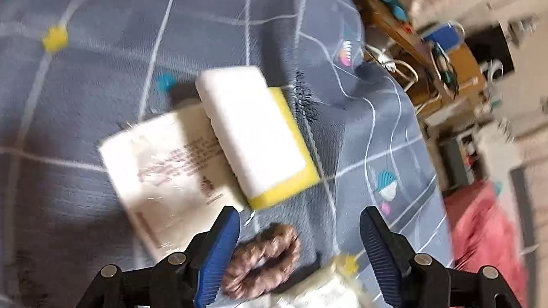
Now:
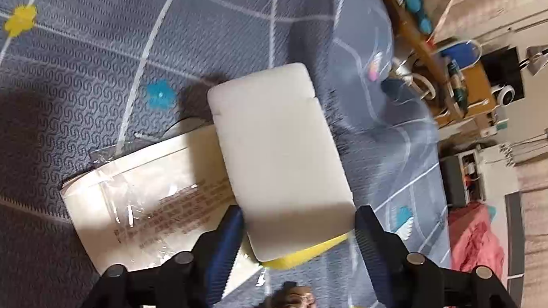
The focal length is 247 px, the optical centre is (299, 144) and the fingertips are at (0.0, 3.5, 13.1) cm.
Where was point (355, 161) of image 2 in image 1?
[325, 126]
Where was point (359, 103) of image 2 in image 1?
[330, 82]
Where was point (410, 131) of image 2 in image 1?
[376, 99]
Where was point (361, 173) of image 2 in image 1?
[332, 135]
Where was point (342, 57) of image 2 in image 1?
[307, 45]
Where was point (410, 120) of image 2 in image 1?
[377, 91]
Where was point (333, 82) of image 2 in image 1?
[300, 66]
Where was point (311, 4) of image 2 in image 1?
[276, 7]
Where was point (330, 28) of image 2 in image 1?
[294, 23]
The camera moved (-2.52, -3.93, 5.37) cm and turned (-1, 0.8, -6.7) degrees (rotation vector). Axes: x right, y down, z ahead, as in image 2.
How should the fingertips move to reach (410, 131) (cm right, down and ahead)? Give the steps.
Same point in image 1: (376, 99)
Lens distortion: too large to triangulate
Depth by eye ≈ 29.2 cm
Right of the camera ≈ 14.3 cm
Down from the camera ≈ -1.7 cm
Offset = (right, down, depth) - fingertips = (14.3, -1.7, 29.2) - (0.0, 3.5, 13.1) = (14.3, -5.2, 16.1) cm
If I closed now, would that point be between the fingertips? no
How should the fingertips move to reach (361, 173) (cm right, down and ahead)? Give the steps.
Same point in image 1: (332, 135)
Lens distortion: small
Corrected for the turn = (332, 135) rotated by (1, -0.8, 6.7) degrees = (330, 134)
Disparity in y = 134 - 173 = -39 px
Pixels from centre = 134 - 144 = -10 px
Depth = (focal length * move down - pixels from centre * move ahead) / disparity = (247 * (-3.93) - (-10) * 5.37) / (-39) = (-970.71 - (-53.7)) / (-39) = -917.01 / (-39) = 23.5 cm
Right of the camera ≈ 6.2 cm
Down from the camera ≈ 2.8 cm
Offset = (right, down, depth) - fingertips = (6.2, 2.8, 23.5) - (0.0, 3.5, 13.1) = (6.2, -0.7, 10.4) cm
If I closed now, would that point be between the fingertips? no
